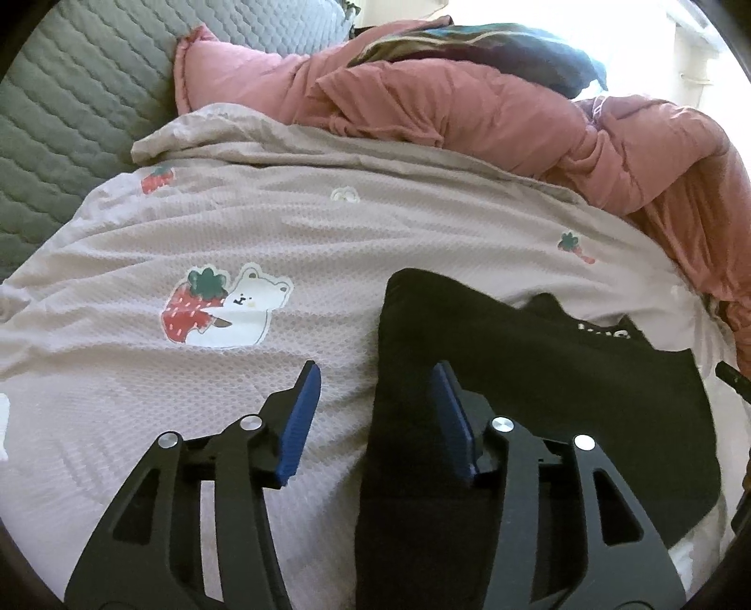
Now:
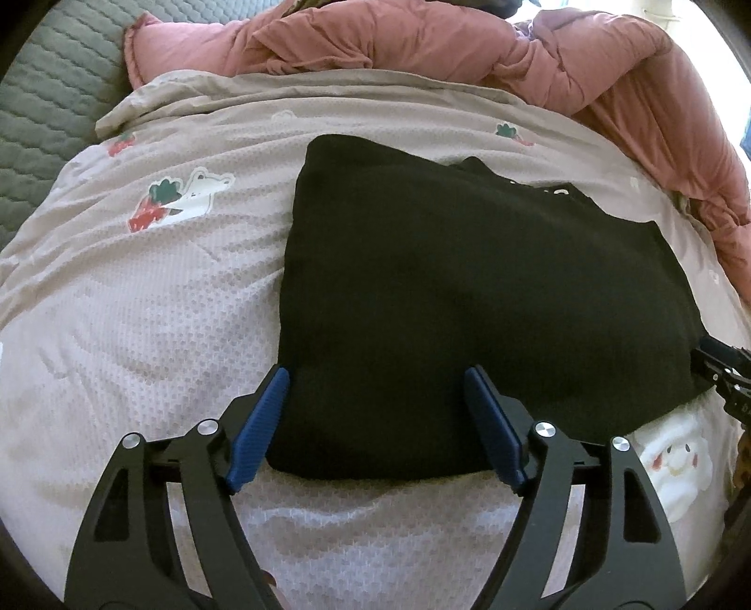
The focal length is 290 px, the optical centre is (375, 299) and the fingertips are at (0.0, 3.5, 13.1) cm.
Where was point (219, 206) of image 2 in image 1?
[277, 330]
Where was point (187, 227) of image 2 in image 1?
[240, 358]
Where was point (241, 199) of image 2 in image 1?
[305, 326]
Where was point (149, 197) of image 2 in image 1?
[187, 285]
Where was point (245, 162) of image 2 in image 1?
[307, 266]
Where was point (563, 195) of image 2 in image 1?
[622, 339]
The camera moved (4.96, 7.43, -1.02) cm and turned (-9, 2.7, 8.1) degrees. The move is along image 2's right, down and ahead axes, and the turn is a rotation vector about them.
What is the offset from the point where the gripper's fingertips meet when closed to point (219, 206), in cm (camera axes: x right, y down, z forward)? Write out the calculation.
Same point in image 1: (277, 330)
Lens distortion: too large to triangulate
Depth by eye ≈ 19.0 cm
Right of the camera ≈ -11.9 cm
Down from the camera ≈ -7.1 cm
From the fingertips = (right, down, depth) - fingertips = (-11.9, -7.1, 19.0) - (0.0, 3.5, 13.1) = (-11.9, -10.6, 5.9) cm
Would closing now pinch that exact spot? no
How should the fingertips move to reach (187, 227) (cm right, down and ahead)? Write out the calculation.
Same point in image 1: (240, 358)
Lens distortion: too large to triangulate
Depth by eye ≈ 17.5 cm
Right of the camera ≈ -13.7 cm
Down from the camera ≈ -5.3 cm
From the fingertips = (right, down, depth) - fingertips = (-13.7, -5.3, 17.5) - (0.0, 3.5, 13.1) = (-13.7, -8.8, 4.4) cm
Would closing now pinch that exact spot? no
